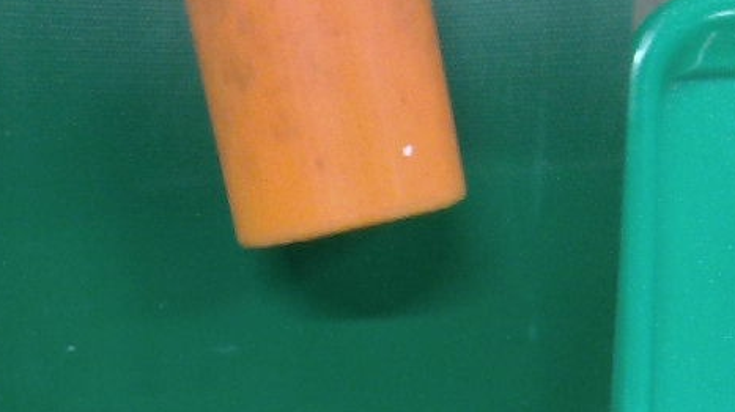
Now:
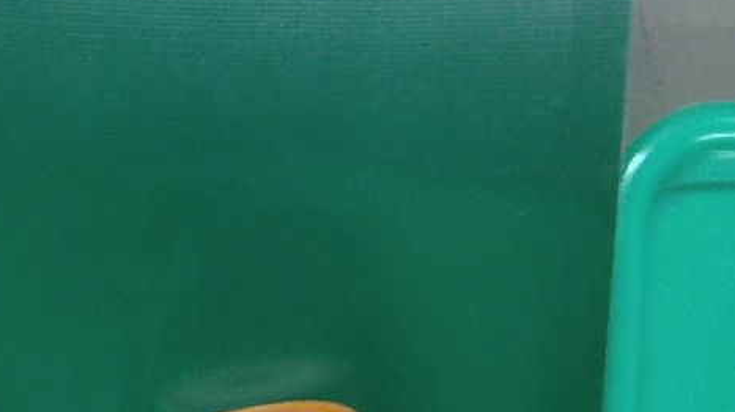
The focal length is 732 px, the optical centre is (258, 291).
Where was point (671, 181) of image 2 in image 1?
[678, 68]
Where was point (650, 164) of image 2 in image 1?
[659, 47]
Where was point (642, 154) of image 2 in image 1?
[651, 37]
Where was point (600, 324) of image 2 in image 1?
[612, 173]
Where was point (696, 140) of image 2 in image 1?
[701, 20]
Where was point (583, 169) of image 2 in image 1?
[592, 21]
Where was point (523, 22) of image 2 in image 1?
out of view
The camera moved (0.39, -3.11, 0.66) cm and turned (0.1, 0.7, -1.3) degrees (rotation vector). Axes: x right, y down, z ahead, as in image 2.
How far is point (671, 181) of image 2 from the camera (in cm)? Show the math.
Same point in image 1: (678, 68)
Lens distortion: small
Without the rotation = (678, 68) rotated by (-0.1, -0.7, 1.3) degrees = (671, 80)
Shift in y = 80 - 181 = -101 px
Pixels from centre = 80 - 291 = -211 px
Depth = (focal length × move down - pixels from centre × move ahead) / shift = (732 × (-3.11) - (-211) × 0.66) / (-101) = (-2276.52 - (-139.26)) / (-101) = -2137.26 / (-101) = 21.2 cm
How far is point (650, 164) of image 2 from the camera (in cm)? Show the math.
Same point in image 1: (659, 47)
Lens distortion: small
Without the rotation = (659, 47) rotated by (-0.1, -0.7, 1.3) degrees = (653, 59)
Shift in y = 59 - 164 = -105 px
Pixels from centre = 59 - 291 = -232 px
Depth = (focal length × move down - pixels from centre × move ahead) / shift = (732 × (-3.11) - (-232) × 0.66) / (-105) = (-2276.52 - (-153.12)) / (-105) = -2123.4 / (-105) = 20.2 cm
